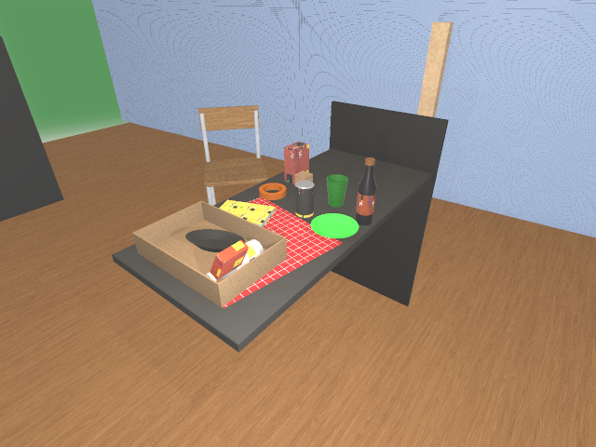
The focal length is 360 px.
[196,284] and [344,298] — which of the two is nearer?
[196,284]

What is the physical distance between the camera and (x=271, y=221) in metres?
1.268

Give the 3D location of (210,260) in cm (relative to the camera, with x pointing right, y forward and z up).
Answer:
(-25.9, 106.9, -11.0)

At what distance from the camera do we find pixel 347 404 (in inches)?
60.54

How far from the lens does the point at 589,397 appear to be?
1.565 metres

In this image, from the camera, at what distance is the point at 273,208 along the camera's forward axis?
1309 millimetres

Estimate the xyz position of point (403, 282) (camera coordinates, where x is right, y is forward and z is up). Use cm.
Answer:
(58.4, 198.4, -32.7)

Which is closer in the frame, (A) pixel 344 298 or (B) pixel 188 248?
(B) pixel 188 248

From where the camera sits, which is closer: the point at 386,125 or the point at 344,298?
the point at 386,125

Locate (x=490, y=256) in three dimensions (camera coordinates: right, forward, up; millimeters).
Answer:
(1309, 2442, -225)

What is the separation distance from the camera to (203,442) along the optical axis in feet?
4.607

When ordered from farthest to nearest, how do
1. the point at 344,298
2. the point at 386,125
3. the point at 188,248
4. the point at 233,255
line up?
the point at 344,298 → the point at 386,125 → the point at 188,248 → the point at 233,255

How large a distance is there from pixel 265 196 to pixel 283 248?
406 millimetres

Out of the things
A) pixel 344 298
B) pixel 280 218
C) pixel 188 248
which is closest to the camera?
pixel 188 248

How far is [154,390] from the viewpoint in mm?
1595

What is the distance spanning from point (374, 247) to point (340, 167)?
558 millimetres

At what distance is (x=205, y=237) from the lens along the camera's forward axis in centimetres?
109.8

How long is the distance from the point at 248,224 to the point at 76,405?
1182 mm

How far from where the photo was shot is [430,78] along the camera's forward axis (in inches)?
87.97

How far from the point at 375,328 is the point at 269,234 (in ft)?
3.597

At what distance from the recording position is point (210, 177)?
245.2 centimetres

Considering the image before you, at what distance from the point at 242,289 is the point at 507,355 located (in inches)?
58.93

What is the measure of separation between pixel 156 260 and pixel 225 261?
0.933 feet
